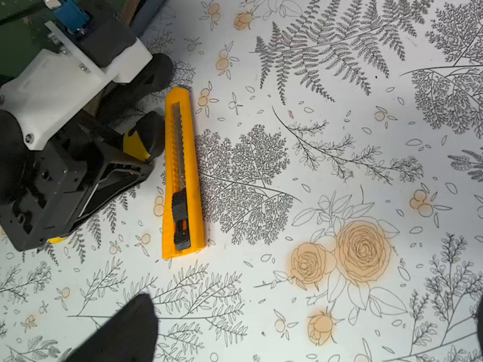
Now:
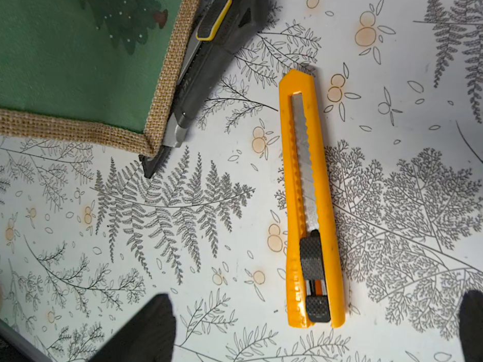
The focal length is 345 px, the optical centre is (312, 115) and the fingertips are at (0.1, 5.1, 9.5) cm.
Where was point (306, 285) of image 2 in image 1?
[174, 227]
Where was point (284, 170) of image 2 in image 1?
[166, 156]
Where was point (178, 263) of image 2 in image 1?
[82, 246]
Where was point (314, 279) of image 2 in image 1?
[179, 219]
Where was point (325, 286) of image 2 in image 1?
[187, 224]
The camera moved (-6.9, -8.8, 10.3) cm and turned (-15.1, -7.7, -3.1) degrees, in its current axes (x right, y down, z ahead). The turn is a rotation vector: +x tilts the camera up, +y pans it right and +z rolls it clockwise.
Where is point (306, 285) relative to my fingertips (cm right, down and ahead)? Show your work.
In image 1: (174, 227)
Lens distortion: small
Without the rotation = (174, 227) rotated by (15.1, 7.7, 3.1) degrees = (227, 124)
Parallax in y = 124 − 285 = -161 px
Pixels from centre = 124 − 115 = 9 px
Depth = (focal length × move down − pixels from centre × move ahead) ÷ parallax = (345 × (-8.8) − 9 × 10.3) ÷ (-161) = (-3036 − 92.7) ÷ (-161) = -3128.7 ÷ (-161) = 19.4 cm
Right of the camera ≈ -0.4 cm
Down from the camera ≈ 8.9 cm
From the fingertips = (right, down, depth) − fingertips = (-0.4, 8.9, 19.4) − (0.1, 5.1, 9.5) = (-0.5, 3.8, 9.9) cm
If I closed now, would that point be between the fingertips? no
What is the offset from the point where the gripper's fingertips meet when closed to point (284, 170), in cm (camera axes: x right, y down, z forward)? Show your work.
In image 1: (166, 156)
Lens distortion: small
Without the rotation = (166, 156) rotated by (15.1, 7.7, 3.1) degrees = (218, 58)
Parallax in y = 58 − 170 = -112 px
Pixels from centre = 58 − 115 = -57 px
Depth = (focal length × move down − pixels from centre × move ahead) ÷ parallax = (345 × (-8.8) − (-57) × 10.3) ÷ (-112) = (-3036 − (-587.1)) ÷ (-112) = -2448.9 ÷ (-112) = 21.9 cm
Right of the camera ≈ -1.8 cm
Down from the camera ≈ 3.3 cm
From the fingertips = (right, down, depth) − fingertips = (-1.8, 3.3, 21.9) − (0.1, 5.1, 9.5) = (-1.9, -1.8, 12.4) cm
If I closed now, would that point be between the fingertips? no
